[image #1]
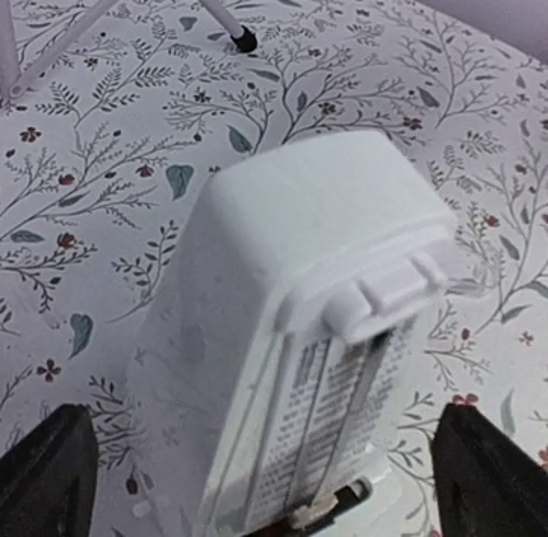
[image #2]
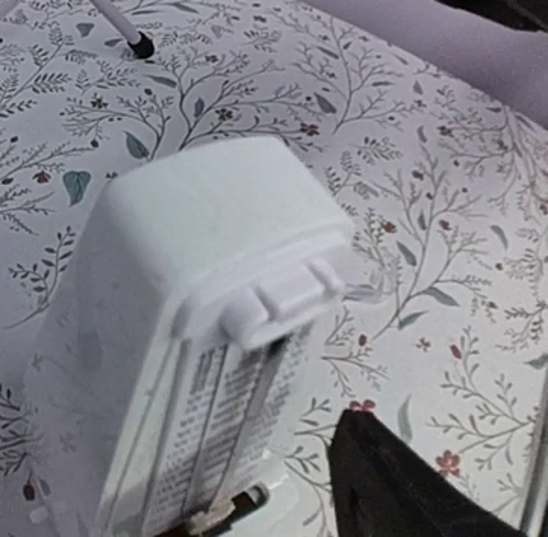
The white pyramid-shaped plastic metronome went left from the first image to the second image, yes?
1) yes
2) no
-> 1)
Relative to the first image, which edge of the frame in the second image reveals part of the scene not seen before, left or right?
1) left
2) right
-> 2)
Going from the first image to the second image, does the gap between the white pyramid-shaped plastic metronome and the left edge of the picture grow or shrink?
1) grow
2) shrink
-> 2)
